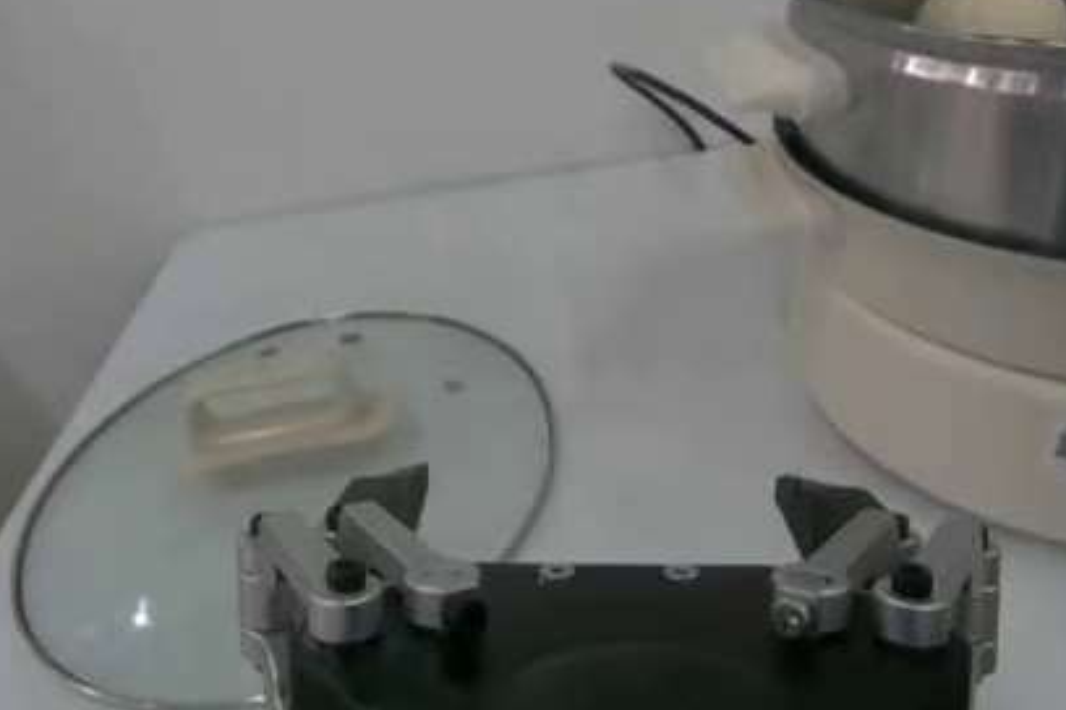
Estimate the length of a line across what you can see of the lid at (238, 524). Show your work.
Physical size ≈ 27.9 cm
Edge pixels: (31, 649), (519, 355)
Size in pixels = √((519 − 31)² + (649 − 355)²) = 570 px
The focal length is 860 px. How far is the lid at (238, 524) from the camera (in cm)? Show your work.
Distance from the camera = focal length × physical size / size in pixels = 860 × 27.9 / 570 = 42.1 cm
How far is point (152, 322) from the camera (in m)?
0.616
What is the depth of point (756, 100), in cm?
33.6
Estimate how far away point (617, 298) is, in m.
0.570
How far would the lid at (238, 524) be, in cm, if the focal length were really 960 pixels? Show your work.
Distance from the camera = focal length × physical size / size in pixels = 960 × 27.9 / 570 = 47.0 cm
